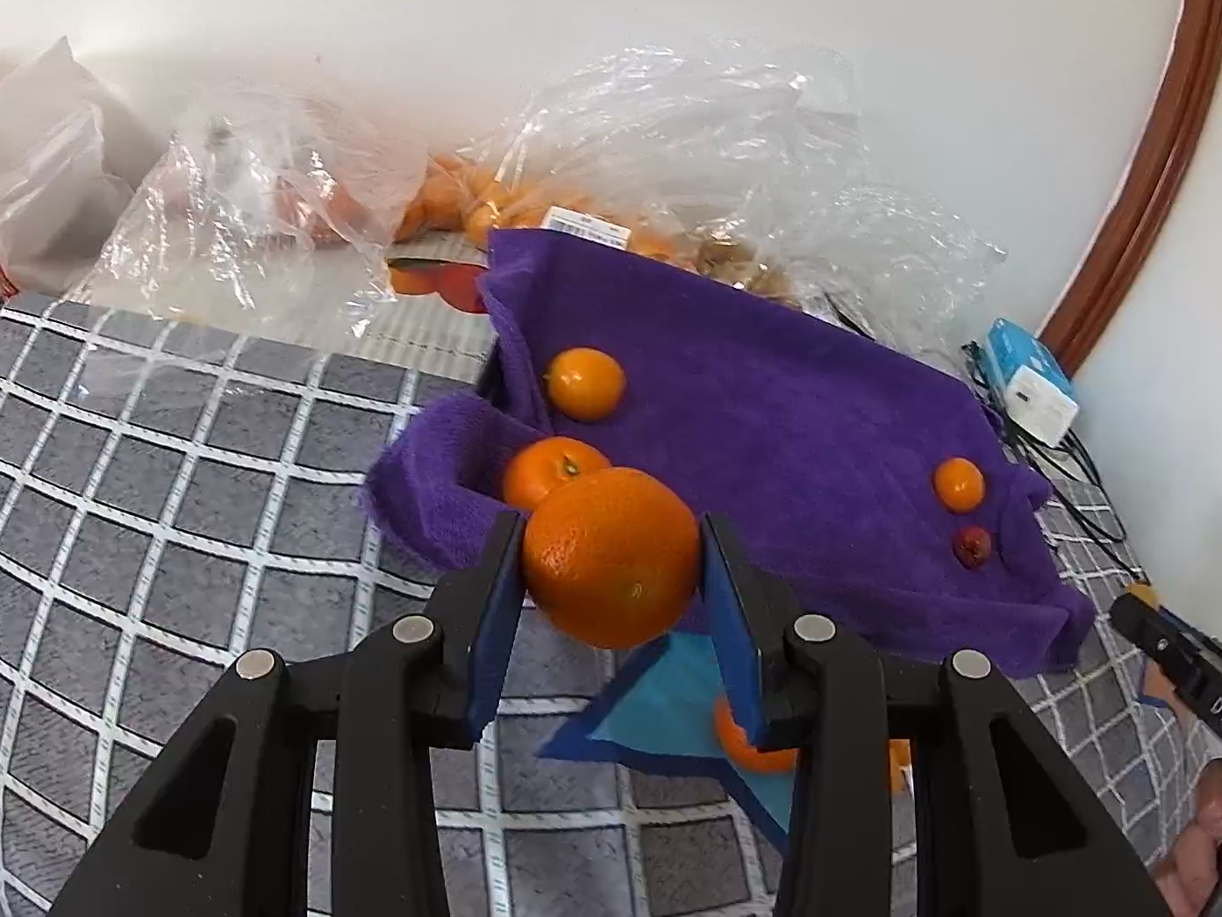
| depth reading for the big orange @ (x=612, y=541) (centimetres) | 9.9 |
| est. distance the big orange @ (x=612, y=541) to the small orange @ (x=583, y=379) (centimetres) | 13.7 |
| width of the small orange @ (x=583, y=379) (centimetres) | 3.5 |
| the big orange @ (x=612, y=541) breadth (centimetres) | 3.5 |
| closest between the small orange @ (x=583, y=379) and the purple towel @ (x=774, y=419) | small orange |
